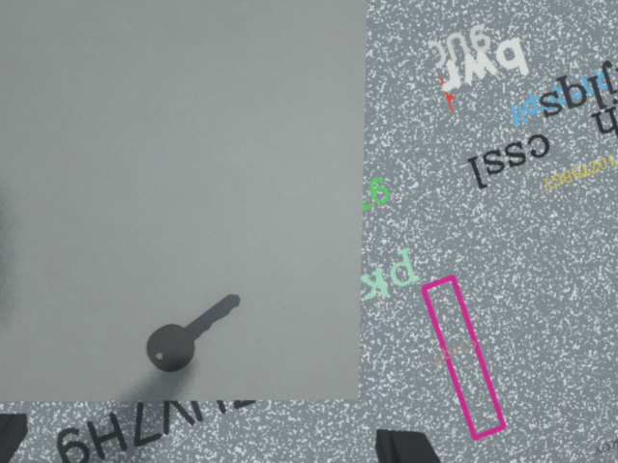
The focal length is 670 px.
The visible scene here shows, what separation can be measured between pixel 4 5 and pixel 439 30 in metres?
0.22

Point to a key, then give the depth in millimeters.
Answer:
[184, 338], 332 millimeters

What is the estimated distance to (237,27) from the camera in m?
0.34

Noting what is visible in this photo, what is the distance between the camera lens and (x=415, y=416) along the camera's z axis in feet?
1.16

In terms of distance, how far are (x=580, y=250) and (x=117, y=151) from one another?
0.25 m

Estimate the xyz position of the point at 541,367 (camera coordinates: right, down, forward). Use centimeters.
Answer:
(12.3, 7.2, 36.3)

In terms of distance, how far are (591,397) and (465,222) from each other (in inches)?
4.60

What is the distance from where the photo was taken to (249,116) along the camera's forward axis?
0.34 m

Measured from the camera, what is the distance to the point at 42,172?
32.3 centimetres

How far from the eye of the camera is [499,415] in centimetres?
36.1

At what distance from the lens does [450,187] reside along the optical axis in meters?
0.35

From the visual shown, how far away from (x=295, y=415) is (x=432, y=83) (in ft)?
0.61

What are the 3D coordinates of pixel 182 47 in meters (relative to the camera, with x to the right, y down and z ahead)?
(-0.063, -0.092, 0.332)

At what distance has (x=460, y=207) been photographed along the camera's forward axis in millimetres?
355

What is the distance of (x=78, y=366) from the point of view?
32.8 centimetres
